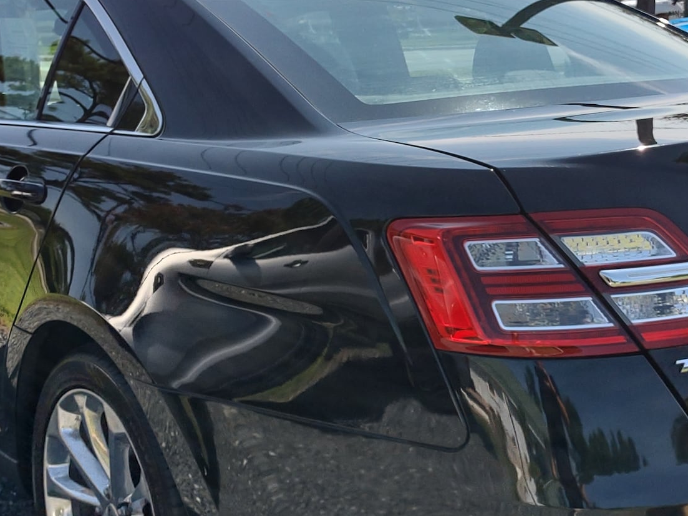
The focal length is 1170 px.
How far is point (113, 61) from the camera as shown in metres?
2.69

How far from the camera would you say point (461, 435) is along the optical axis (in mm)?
1723

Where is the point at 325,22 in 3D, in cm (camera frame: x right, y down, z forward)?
(-4, -53, 263)

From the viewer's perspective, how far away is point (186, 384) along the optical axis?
2.14 meters

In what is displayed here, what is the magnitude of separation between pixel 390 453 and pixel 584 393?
33 cm

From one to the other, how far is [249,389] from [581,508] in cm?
64

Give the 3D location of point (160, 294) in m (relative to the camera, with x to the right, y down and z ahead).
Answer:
(-0.34, 0.07, 2.21)

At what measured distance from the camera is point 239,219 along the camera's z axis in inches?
82.1

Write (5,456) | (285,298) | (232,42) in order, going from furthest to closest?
(5,456) > (232,42) > (285,298)

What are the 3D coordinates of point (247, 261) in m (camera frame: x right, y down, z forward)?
(-0.17, 0.01, 2.05)

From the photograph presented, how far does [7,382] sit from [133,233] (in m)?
0.71

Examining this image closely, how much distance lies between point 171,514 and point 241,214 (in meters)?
0.60

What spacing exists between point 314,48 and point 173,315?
68 cm

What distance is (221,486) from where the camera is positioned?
2.11 meters

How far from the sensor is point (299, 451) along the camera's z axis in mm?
1961

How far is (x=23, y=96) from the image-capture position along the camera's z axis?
9.94 feet

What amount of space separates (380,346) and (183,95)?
870 mm

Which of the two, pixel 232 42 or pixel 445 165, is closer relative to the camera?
pixel 445 165

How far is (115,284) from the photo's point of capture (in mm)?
2324

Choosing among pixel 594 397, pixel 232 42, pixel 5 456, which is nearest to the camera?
pixel 594 397

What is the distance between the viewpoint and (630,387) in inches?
65.8

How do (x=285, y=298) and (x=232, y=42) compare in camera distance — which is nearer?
(x=285, y=298)

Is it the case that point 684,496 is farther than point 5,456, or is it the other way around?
point 5,456
